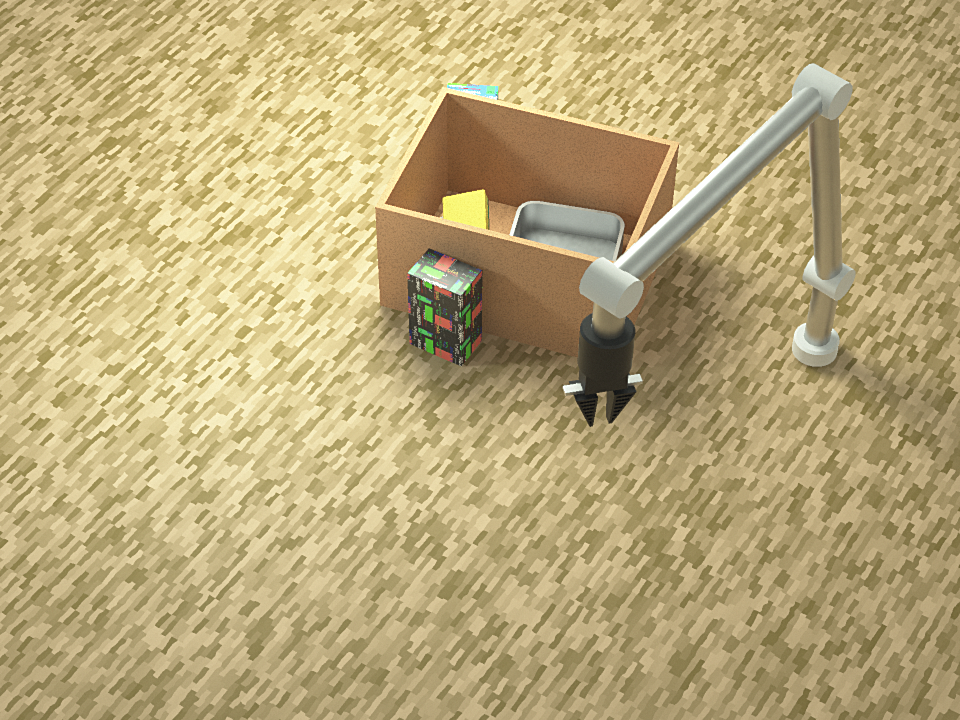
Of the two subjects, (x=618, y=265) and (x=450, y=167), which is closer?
(x=618, y=265)

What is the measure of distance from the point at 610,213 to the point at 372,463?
2.004ft

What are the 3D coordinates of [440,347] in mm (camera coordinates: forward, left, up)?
(3063, 62, 20)

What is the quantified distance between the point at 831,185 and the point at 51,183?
1.374 metres

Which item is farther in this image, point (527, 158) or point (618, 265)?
point (527, 158)

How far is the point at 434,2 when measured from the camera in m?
3.682

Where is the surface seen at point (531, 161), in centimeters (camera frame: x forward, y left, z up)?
(321.8, -8.5, 32.8)

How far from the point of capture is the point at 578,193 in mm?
3233

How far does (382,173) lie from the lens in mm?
3365

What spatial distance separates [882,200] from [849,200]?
0.056 m

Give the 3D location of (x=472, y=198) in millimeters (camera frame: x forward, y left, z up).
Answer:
(3154, 12, 261)

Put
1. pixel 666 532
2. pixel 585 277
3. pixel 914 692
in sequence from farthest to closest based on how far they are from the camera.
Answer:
pixel 666 532, pixel 914 692, pixel 585 277

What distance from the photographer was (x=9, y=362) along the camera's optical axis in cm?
307.1

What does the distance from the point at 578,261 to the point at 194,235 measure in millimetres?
713

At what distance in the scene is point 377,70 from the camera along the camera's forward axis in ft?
11.643

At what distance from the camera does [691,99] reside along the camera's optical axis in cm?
349.8

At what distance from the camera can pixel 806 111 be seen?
254.3 centimetres

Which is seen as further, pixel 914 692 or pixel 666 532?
pixel 666 532

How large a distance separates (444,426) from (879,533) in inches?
26.39

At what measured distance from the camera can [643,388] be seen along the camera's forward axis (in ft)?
9.972

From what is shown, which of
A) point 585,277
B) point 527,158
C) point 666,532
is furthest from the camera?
point 527,158

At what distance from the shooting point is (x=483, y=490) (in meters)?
2.904

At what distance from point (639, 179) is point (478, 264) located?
33.8 cm
